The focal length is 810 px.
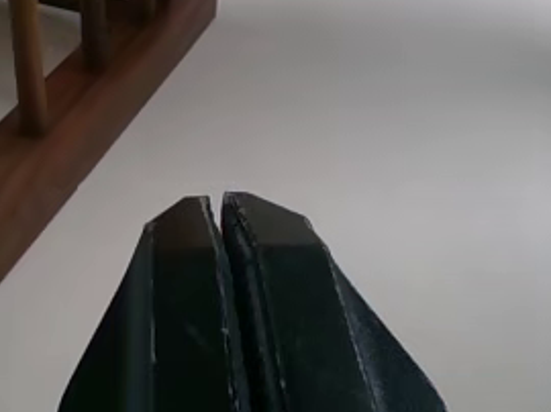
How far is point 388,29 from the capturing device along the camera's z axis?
1.046 feet

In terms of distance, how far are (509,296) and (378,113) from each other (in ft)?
0.268

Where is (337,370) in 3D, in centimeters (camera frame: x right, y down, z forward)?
(0.5, 1.3, 6.9)

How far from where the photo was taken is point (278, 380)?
0.067 meters

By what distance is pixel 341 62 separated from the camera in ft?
0.977

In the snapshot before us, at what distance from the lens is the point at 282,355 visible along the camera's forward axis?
0.069m

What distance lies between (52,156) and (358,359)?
0.161m

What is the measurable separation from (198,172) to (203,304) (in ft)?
0.561

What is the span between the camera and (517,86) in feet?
0.975

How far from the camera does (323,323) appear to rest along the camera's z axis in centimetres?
7.3

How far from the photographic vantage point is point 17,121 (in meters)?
0.220

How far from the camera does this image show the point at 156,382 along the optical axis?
0.065 meters

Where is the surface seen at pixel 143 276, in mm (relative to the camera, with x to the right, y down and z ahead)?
(-13, 7, 76)

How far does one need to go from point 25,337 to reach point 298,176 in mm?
96

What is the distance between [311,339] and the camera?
7.1 centimetres

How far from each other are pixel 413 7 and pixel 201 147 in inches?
5.11

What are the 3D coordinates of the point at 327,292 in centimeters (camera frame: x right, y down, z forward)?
(0.5, 0.8, 7.7)
